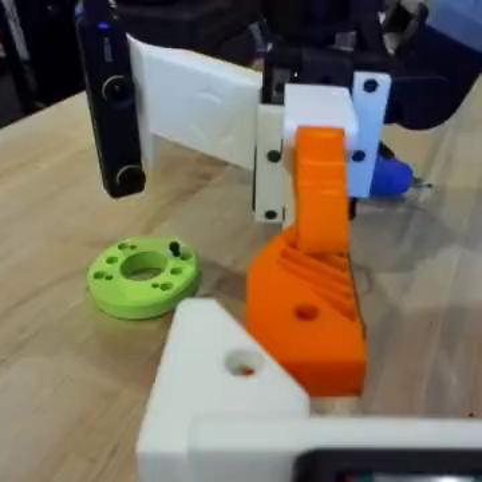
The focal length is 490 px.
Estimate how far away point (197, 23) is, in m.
0.68
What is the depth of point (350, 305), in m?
0.17
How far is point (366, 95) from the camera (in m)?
0.25
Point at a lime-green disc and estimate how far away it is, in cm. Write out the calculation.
Position in the image: (142, 273)
Endpoints: (87, 278), (198, 278)
Size in pixels = 198 − 87 = 111 px
Physical size ≈ 8.7 cm
Distance = focal length × physical size / size in pixels = 490 × 8.7 / 111 = 38.4 cm
